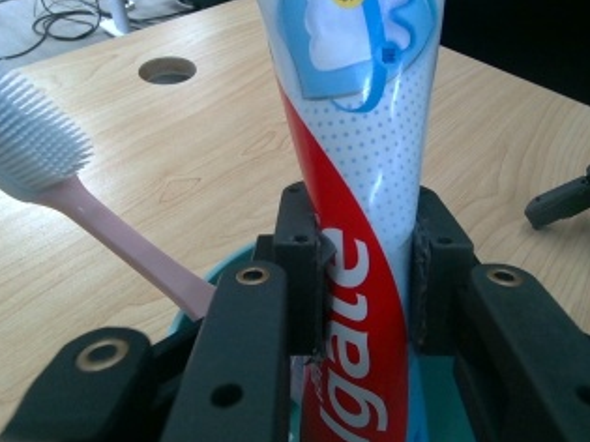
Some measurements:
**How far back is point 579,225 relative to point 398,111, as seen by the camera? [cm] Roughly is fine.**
~19cm

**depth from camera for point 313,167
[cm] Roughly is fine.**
~8cm

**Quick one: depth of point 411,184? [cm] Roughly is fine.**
~8cm

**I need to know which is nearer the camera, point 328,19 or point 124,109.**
point 328,19

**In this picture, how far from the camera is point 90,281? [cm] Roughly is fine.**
~23cm

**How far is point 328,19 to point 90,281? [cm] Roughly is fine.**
~20cm

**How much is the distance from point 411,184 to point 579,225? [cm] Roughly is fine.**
~25cm

